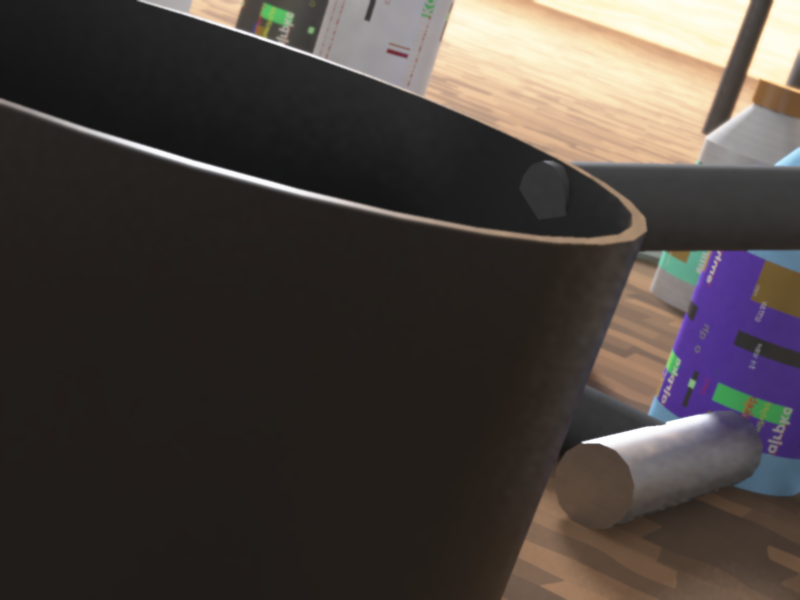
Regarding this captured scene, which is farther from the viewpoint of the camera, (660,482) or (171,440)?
(660,482)

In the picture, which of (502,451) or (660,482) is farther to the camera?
(660,482)

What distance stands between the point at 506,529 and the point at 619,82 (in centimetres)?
215.0

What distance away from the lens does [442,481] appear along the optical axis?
294mm

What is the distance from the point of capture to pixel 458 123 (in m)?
0.424

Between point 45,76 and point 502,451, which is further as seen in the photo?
point 45,76

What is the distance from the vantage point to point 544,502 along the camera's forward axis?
1.707 ft

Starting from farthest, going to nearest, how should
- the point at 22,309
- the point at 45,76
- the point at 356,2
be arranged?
the point at 356,2, the point at 45,76, the point at 22,309

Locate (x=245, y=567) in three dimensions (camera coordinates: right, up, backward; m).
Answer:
(-0.026, -0.044, -0.277)

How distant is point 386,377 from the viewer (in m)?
0.275

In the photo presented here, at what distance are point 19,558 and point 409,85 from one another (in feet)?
1.585

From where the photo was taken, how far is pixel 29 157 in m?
0.251

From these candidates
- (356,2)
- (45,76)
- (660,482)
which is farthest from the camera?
(356,2)

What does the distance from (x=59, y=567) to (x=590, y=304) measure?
107mm

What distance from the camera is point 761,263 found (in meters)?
0.592

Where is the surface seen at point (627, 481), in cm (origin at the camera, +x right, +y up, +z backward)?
(6.8, -5.5, -50.1)

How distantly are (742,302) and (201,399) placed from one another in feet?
1.201

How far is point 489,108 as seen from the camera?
1.544 m

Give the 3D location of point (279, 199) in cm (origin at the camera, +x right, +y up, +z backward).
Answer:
(-1.8, 1.5, -25.6)

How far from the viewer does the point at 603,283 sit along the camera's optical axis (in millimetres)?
311

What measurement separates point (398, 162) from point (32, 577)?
7.58 inches

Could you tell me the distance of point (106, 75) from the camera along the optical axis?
1.440 ft

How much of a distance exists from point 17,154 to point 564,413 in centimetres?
12.4
